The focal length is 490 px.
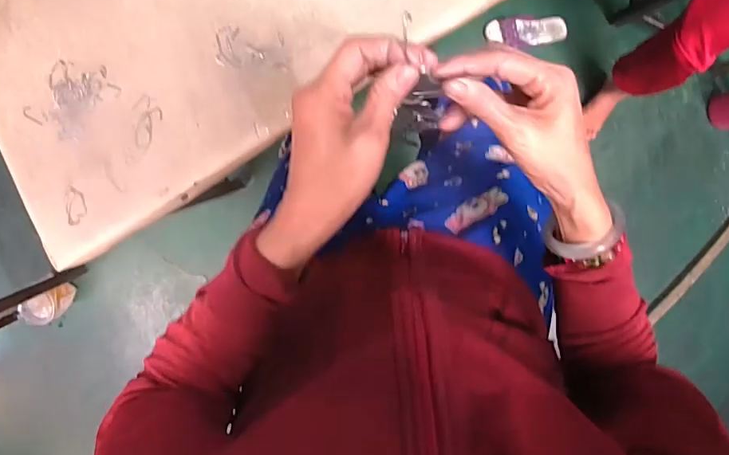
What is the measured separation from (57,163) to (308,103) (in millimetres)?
336

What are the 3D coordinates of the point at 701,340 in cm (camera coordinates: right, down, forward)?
(122.6, 44.6, 141.8)

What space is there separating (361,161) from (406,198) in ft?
0.950

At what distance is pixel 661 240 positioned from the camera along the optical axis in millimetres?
1292

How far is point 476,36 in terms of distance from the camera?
1162 millimetres

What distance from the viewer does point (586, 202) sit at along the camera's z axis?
299mm

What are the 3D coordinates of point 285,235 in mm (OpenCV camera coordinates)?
(-48, 5, 297)

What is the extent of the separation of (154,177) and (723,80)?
5.083 feet

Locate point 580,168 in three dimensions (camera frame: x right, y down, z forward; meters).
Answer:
(0.139, -0.033, 0.290)

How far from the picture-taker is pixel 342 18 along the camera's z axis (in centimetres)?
41.9

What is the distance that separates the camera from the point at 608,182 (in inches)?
48.65

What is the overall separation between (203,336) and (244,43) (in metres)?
0.266

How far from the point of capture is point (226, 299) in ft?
1.068

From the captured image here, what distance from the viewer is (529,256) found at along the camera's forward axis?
490mm

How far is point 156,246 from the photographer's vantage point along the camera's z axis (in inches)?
48.27

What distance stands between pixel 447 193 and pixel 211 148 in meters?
0.260

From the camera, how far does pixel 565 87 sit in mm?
270
